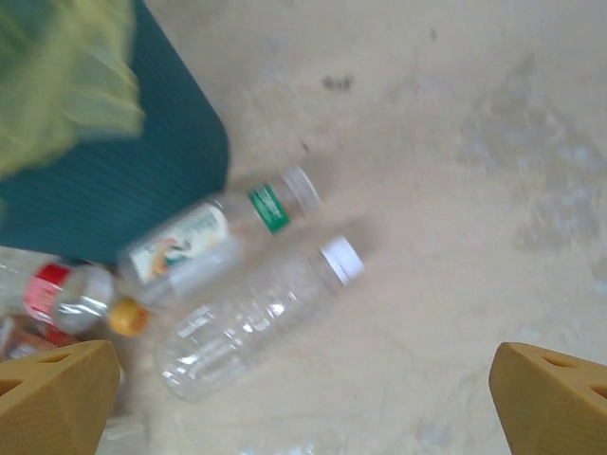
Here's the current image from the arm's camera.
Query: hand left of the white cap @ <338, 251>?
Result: yes
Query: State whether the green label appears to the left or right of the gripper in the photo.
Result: left
